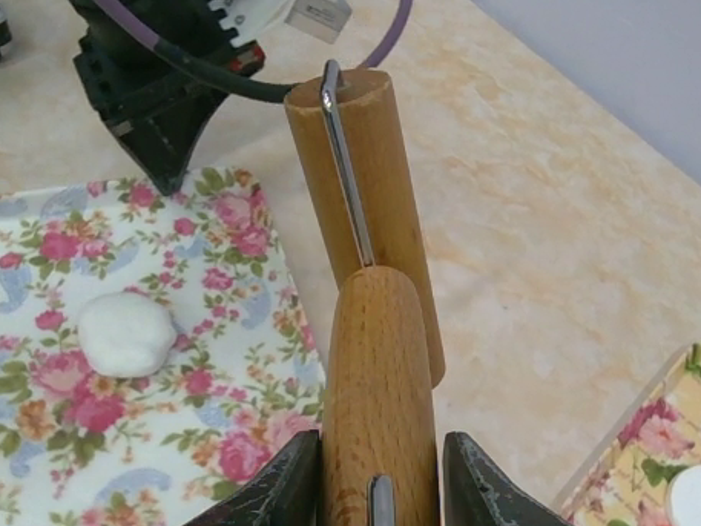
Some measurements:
If the gripper ignored the item closer to the image's top edge, which of the white dough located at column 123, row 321 or the wooden roller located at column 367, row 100 would it pick?
the white dough
Reading the image from its top edge downward, does the wooden roller come before the white dough?
yes
To move the view from the wooden roller over to the white dough, should the camera pan right or left?
left
After rotating the image 360 degrees, does the wooden roller appear to the left of the white dough?
no
To stretch a string straight from the camera to one object, which needs the longer string, the white dough or the wooden roller?
the white dough
